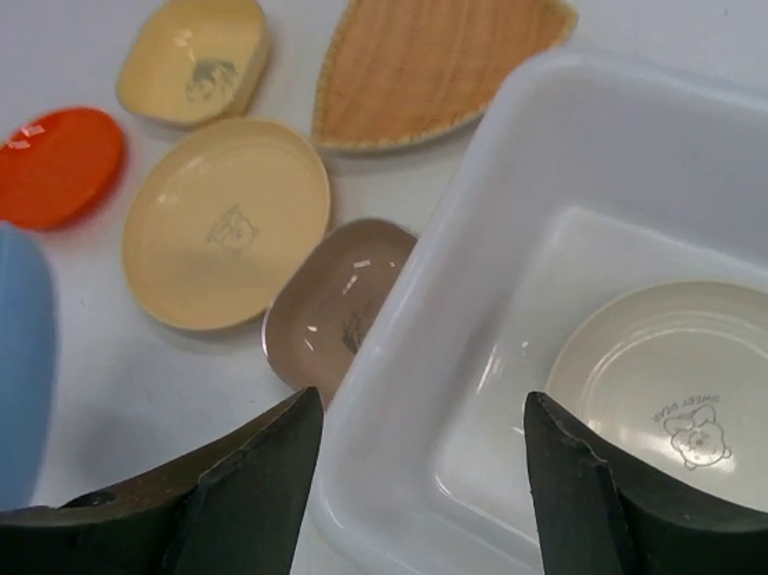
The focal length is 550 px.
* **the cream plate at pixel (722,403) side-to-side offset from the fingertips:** 18.9 cm to the right
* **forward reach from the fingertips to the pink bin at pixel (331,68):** not in the image
